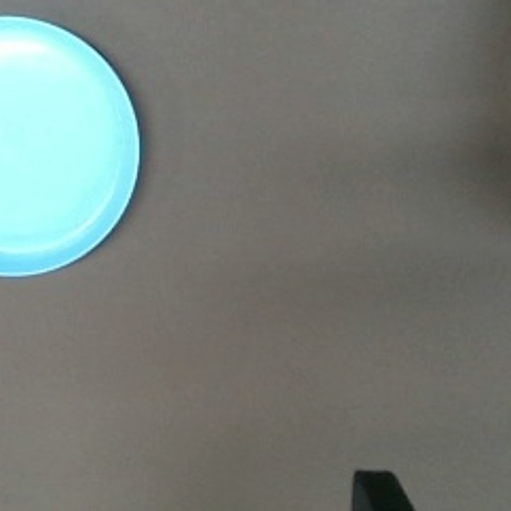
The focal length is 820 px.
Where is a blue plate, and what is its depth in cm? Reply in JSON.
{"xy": [11, 136], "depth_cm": 59.6}
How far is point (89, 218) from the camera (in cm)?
60.1
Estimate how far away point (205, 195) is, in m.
0.61
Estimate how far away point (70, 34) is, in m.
0.57
